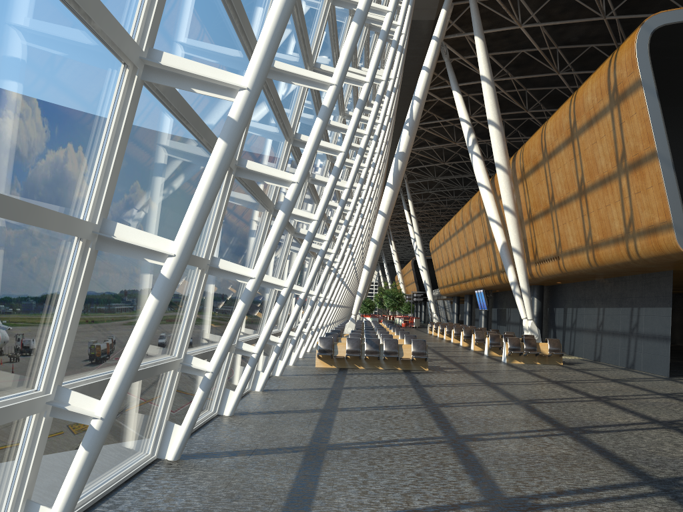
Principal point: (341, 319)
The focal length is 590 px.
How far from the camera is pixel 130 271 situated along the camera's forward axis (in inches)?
181

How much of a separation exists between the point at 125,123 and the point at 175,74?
45cm

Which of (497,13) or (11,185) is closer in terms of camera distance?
(11,185)

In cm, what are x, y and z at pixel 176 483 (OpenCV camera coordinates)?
(-158, 157, 563)

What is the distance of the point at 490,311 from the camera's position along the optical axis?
40.2 metres

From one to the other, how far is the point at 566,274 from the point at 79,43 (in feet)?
65.1

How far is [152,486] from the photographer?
553 cm

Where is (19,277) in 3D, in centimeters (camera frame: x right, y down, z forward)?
(-174, -23, 318)

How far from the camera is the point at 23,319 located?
332 cm

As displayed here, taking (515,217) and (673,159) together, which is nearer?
(673,159)

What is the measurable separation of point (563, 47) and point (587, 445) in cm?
3340

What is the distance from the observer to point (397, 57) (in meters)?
14.3

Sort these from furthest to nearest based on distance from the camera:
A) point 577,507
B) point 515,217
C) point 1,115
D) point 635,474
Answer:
point 515,217 > point 635,474 > point 577,507 > point 1,115

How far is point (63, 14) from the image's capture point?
2.92 m

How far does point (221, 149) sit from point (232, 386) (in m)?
7.09

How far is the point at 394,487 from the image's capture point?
568 cm

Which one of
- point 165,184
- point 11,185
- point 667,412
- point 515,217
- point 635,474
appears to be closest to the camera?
point 11,185

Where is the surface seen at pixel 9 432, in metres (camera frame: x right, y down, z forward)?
(-1.98, 0.67, 3.52)

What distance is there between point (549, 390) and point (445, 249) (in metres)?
32.1

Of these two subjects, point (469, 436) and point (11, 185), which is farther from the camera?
point (469, 436)

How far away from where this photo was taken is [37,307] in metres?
3.43

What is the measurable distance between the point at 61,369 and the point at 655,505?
509 cm

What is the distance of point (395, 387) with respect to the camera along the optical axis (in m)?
13.1
